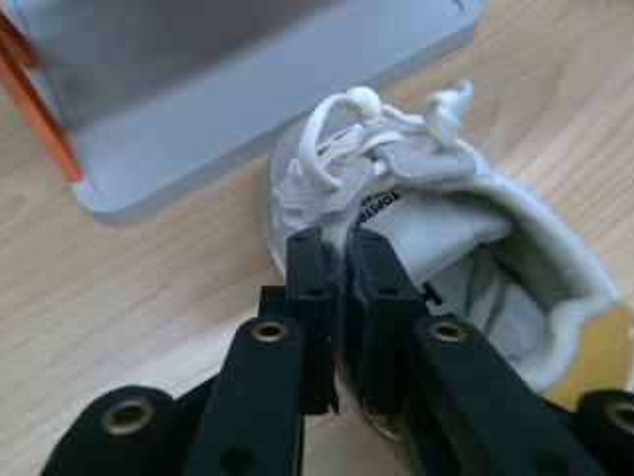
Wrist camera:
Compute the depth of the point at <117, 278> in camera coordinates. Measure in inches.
7.5 in.

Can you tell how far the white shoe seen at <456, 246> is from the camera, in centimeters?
11.8 cm.

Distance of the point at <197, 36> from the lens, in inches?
10.2 in.

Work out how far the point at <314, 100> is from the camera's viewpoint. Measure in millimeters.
224 mm.

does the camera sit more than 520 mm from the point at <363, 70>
No.

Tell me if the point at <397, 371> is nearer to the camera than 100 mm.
Yes.

